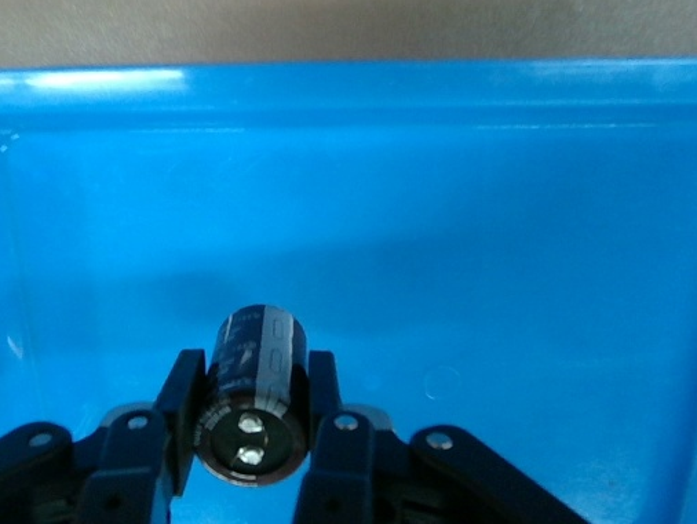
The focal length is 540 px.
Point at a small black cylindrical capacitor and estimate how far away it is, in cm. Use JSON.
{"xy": [251, 433], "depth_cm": 13.4}
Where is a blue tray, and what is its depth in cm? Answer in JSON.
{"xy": [493, 233], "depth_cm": 20.5}
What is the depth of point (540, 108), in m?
0.169
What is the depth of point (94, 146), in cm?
19.7
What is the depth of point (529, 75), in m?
0.157
